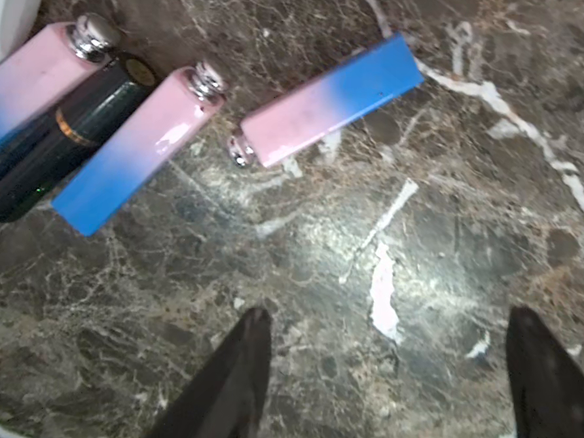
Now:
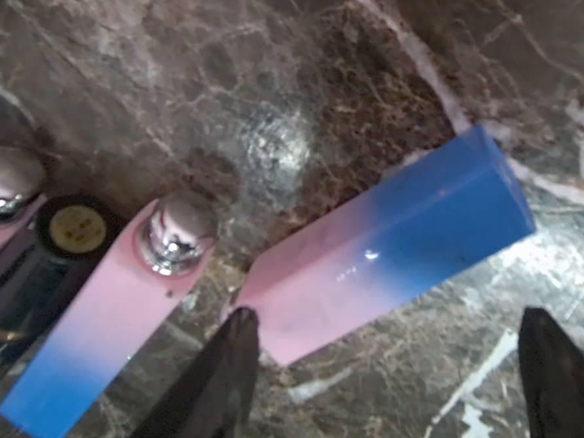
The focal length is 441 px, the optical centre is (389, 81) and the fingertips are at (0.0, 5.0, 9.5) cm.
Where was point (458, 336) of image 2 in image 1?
[377, 183]
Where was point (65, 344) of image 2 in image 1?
[119, 147]
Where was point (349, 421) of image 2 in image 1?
[295, 255]
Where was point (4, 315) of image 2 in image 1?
[81, 122]
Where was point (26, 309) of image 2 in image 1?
[98, 120]
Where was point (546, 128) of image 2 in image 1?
[434, 39]
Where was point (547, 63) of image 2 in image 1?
[436, 0]
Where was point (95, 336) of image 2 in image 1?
[143, 140]
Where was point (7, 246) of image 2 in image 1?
[96, 72]
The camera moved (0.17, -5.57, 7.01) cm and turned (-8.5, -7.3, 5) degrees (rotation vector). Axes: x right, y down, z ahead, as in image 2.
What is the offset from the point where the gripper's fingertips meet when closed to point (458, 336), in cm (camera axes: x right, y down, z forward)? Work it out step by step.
Same point in image 1: (377, 183)
Lens distortion: small
Without the rotation = (377, 183) rotated by (8.5, 7.3, -5) degrees = (439, 114)
Shift in y = 114 - 336 = -222 px
Pixels from centre = 114 - 81 = 33 px
Depth = (focal length * move down - pixels from centre * move ahead) / shift = (441 * (-5.57) - 33 * 7.01) / (-222) = (-2456.37 - 231.33) / (-222) = -2687.7 / (-222) = 12.1 cm
Right of the camera ≈ 1.9 cm
Down from the camera ≈ 6.6 cm
From the fingertips = (right, down, depth) - fingertips = (1.9, 6.6, 12.1) - (0.0, 5.0, 9.5) = (1.9, 1.6, 2.6) cm
Would closing now pinch that exact spot? no
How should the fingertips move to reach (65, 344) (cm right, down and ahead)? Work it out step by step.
Same point in image 1: (119, 147)
Lens distortion: small
Without the rotation = (119, 147) rotated by (8.5, 7.3, -5) degrees = (197, 98)
Shift in y = 98 - 344 = -246 px
Pixels from centre = 98 - 81 = 17 px
Depth = (focal length * move down - pixels from centre * move ahead) / shift = (441 * (-5.57) - 17 * 7.01) / (-246) = (-2456.37 - 119.17) / (-246) = -2575.54 / (-246) = 10.5 cm
Right of the camera ≈ -7.7 cm
Down from the camera ≈ 5.9 cm
From the fingertips = (right, down, depth) - fingertips = (-7.7, 5.9, 10.5) - (0.0, 5.0, 9.5) = (-7.7, 0.9, 1.0) cm
Would closing now pinch that exact spot? no
